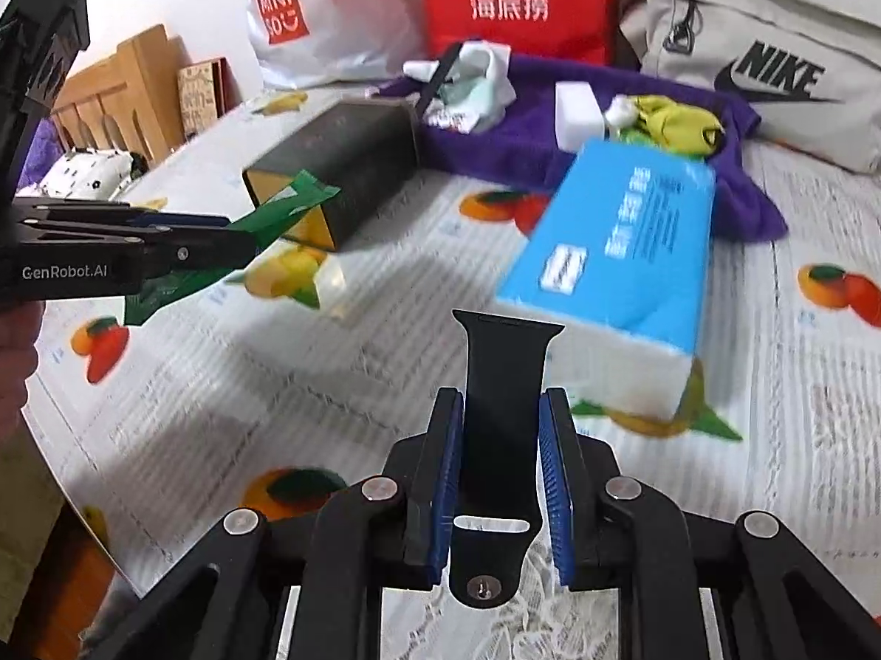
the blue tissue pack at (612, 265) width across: 8.3 cm
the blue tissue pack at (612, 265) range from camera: 19.3 cm
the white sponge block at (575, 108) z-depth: 32.4 cm
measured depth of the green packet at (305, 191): 21.5 cm
